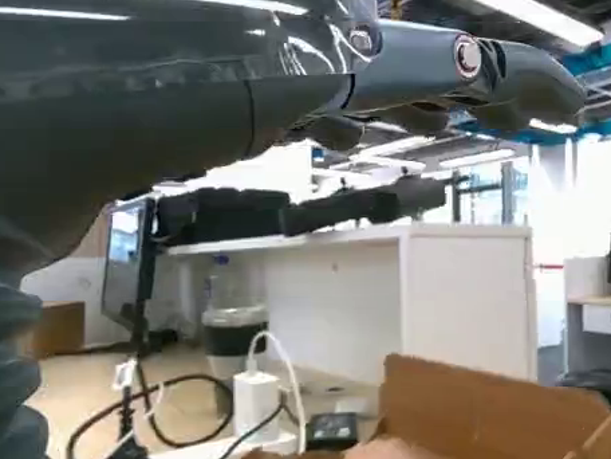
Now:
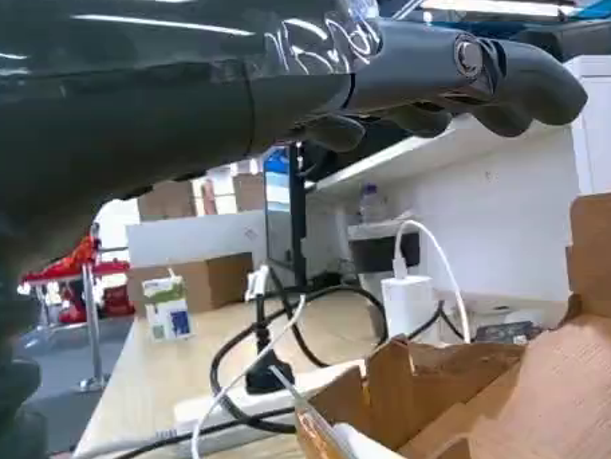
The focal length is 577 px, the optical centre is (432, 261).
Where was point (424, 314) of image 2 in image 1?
[269, 409]
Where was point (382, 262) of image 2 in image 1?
[231, 345]
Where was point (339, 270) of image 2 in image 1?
[178, 327]
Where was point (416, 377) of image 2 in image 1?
out of view
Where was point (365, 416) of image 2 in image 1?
out of view
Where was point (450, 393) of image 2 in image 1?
out of view
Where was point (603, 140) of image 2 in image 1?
[422, 283]
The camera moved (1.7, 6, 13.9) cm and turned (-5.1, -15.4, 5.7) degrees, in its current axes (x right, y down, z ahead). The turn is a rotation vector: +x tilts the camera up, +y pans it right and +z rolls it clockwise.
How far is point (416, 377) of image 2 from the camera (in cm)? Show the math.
In image 1: out of view, so can't triangulate
Estimated depth ≈ 27.3 cm
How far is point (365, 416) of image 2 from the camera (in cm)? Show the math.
In image 1: out of view, so can't triangulate
Estimated depth ≈ 26.5 cm
